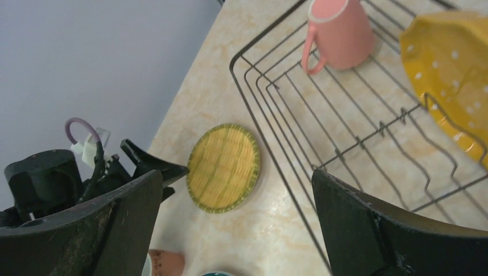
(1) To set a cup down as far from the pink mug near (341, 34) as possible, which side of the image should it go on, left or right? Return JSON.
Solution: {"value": "left"}
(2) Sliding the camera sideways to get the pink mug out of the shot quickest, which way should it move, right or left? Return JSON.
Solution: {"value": "left"}
